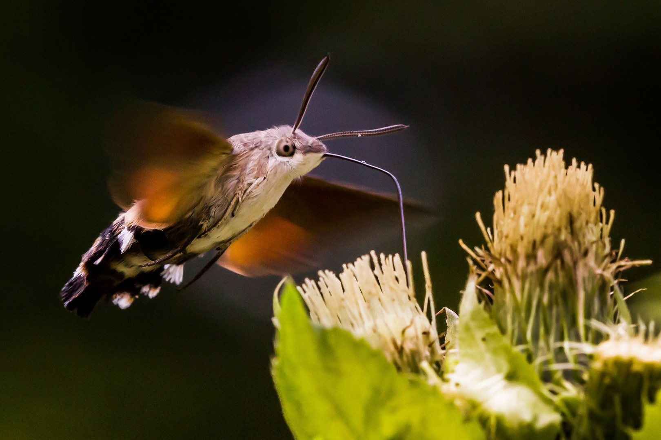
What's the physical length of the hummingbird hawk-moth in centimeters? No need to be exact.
5
